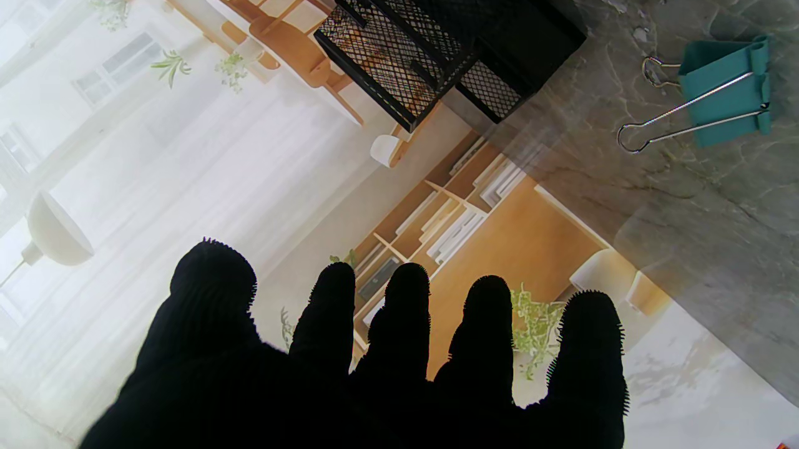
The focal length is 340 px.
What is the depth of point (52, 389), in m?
0.49
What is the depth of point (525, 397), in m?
0.50
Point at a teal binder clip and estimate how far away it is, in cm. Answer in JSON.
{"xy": [722, 73], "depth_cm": 13.8}
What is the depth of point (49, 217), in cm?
51.7
